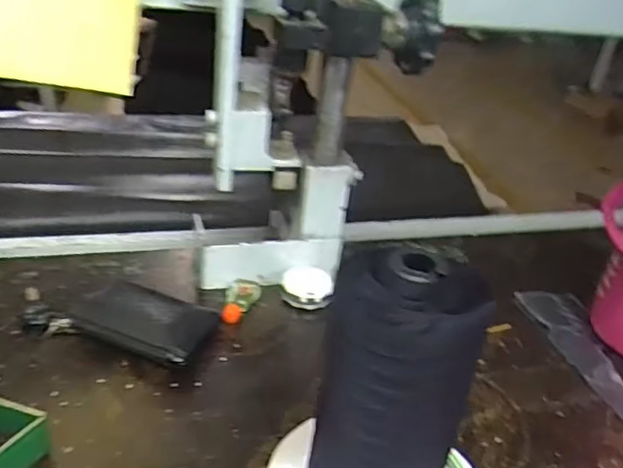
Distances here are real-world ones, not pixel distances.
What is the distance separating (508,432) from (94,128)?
5.348 ft

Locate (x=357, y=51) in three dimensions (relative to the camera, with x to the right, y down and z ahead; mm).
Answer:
(36, -144, 459)

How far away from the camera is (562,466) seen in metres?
0.410

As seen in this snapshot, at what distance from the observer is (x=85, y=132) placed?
5.688 feet

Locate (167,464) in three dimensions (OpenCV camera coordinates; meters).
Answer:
(-0.093, 0.149, 0.375)

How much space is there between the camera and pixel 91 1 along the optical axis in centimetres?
45.6

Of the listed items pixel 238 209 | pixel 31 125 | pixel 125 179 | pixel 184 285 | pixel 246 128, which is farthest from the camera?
pixel 31 125

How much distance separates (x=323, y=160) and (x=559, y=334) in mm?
295

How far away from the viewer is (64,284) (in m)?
0.532

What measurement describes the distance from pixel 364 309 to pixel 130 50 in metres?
0.335

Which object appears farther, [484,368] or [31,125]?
[31,125]

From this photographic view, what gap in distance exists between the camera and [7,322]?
48.0 cm

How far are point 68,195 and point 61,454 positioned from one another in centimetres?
109.5

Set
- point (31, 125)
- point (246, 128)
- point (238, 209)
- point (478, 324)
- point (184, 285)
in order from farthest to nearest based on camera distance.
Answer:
point (31, 125)
point (238, 209)
point (184, 285)
point (246, 128)
point (478, 324)

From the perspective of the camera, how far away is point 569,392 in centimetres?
47.0

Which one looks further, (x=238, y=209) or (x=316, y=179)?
(x=238, y=209)

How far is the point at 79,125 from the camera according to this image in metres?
1.801

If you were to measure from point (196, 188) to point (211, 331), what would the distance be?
956 mm

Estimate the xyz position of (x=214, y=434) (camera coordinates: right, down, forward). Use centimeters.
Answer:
(-6.7, 13.8, 39.8)

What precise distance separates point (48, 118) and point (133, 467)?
66.52 inches

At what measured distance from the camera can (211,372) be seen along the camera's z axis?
45.8 cm

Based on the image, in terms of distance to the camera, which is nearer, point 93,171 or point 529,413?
point 529,413

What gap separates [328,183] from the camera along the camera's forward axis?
1.750 ft
